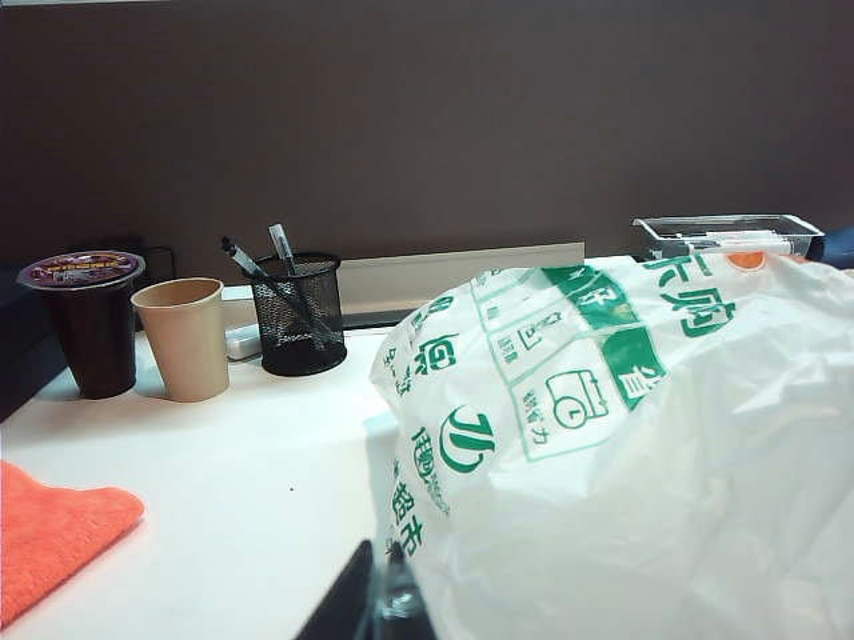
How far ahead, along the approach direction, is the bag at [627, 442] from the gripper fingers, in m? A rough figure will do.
0.09
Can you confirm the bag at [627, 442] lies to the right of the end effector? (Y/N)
Y
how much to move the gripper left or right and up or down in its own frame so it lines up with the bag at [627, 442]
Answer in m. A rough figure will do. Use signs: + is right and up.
(0.07, -0.05)
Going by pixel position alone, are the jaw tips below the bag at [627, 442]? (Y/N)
Y
